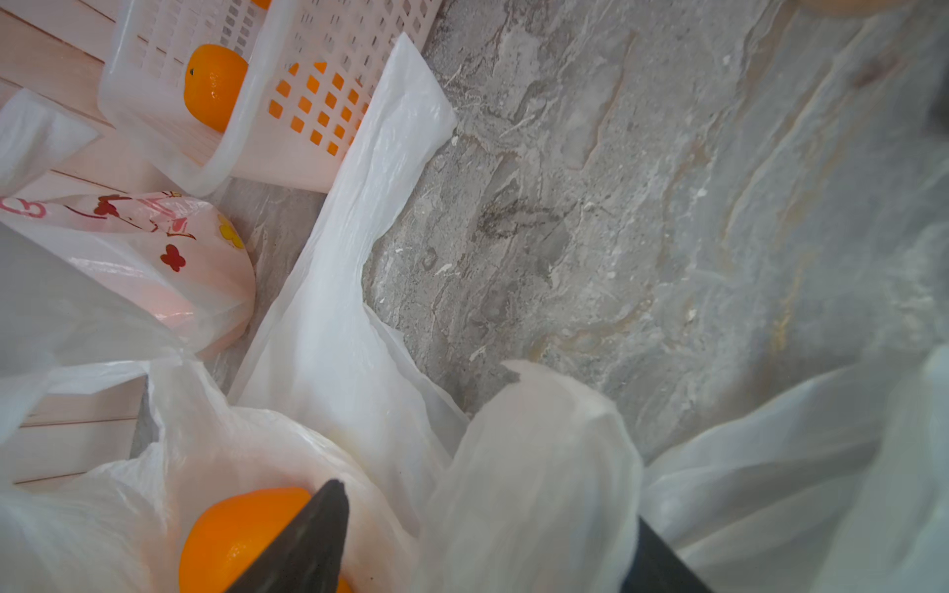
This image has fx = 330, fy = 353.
> What 3D move, in the hand's own frame, puts the fingertips on the orange at <215, 72>?
(A) right 0.235 meters, then down 0.129 meters, then forward 0.309 meters (B) left 0.235 meters, then up 0.129 meters, then forward 0.309 meters (C) right 0.235 meters, then up 0.129 meters, then forward 0.309 meters (D) left 0.235 meters, then down 0.129 meters, then forward 0.309 meters
(B) left 0.235 meters, then up 0.129 meters, then forward 0.309 meters
> How far must the fingertips go to be at the white perforated basket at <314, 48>?
(A) 0.200 meters (B) 0.102 meters (C) 0.391 meters
(A) 0.200 meters
